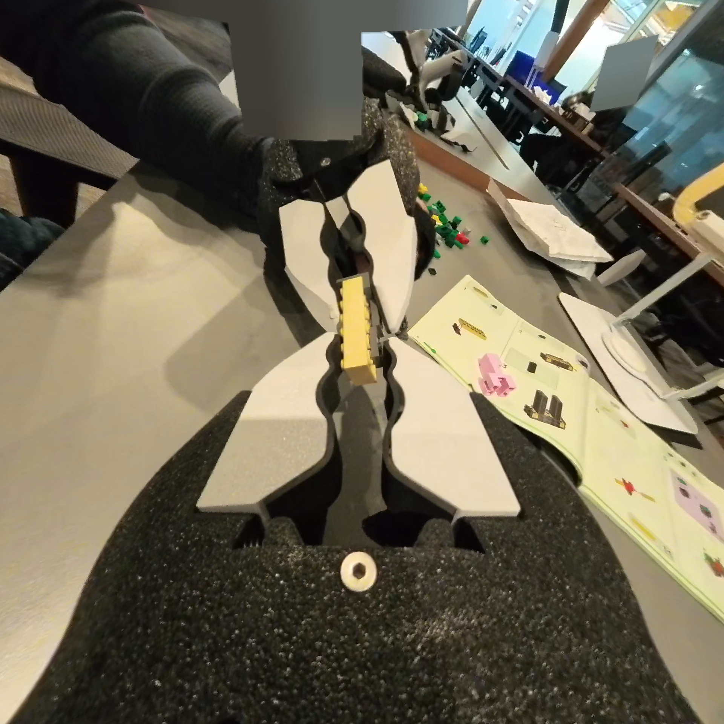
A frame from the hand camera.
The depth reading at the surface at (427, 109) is 617 millimeters.
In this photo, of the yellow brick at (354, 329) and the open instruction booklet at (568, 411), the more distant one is the open instruction booklet.
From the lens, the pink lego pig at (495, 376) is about 261 millimeters away.
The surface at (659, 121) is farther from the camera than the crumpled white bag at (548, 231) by 3390 millimeters.
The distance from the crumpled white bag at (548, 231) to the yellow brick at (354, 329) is 535 millimeters.
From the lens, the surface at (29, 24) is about 194 millimeters away.
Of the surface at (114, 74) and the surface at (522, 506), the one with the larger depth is the surface at (114, 74).
